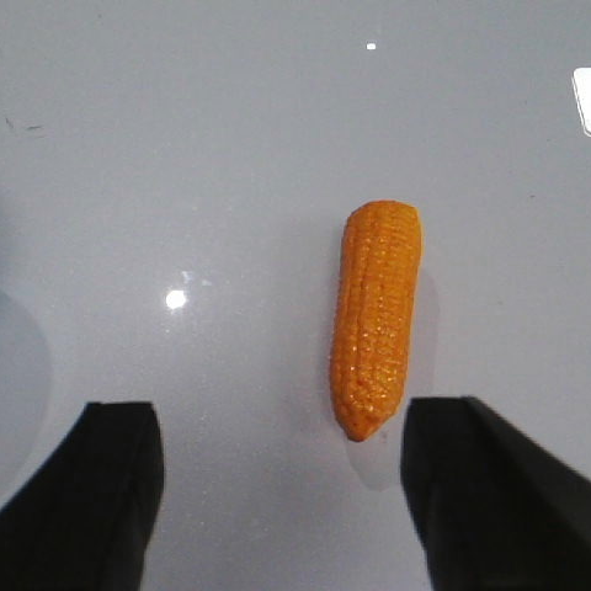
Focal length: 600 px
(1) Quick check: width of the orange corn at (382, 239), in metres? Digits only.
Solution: 0.037
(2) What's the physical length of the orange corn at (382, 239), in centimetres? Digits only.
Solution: 13.2
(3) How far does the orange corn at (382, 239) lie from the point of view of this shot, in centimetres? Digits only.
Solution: 32.6
